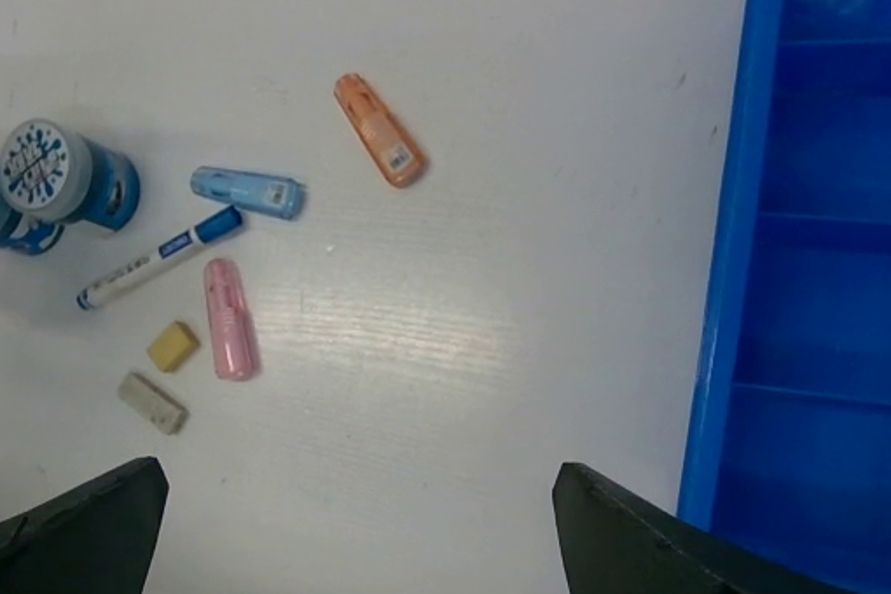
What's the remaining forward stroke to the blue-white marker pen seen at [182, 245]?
The blue-white marker pen seen at [182, 245]: 304 millimeters.
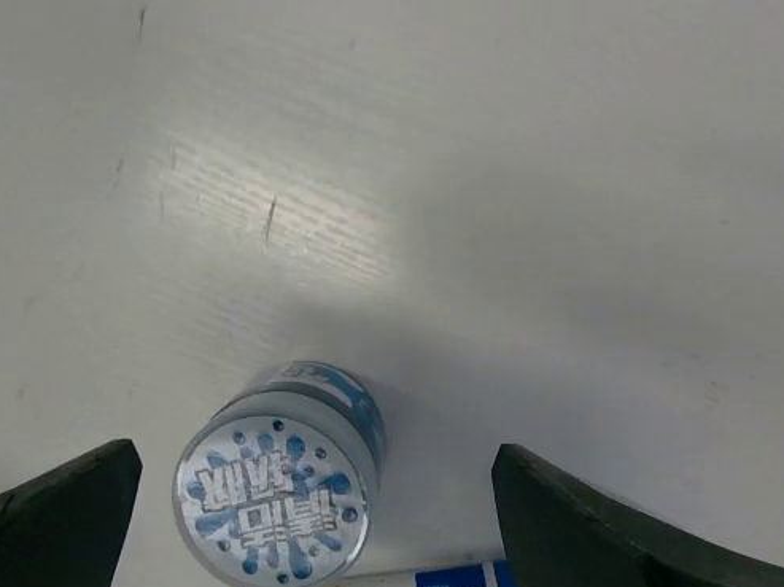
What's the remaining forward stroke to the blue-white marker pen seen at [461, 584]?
The blue-white marker pen seen at [461, 584]: 17 millimeters.
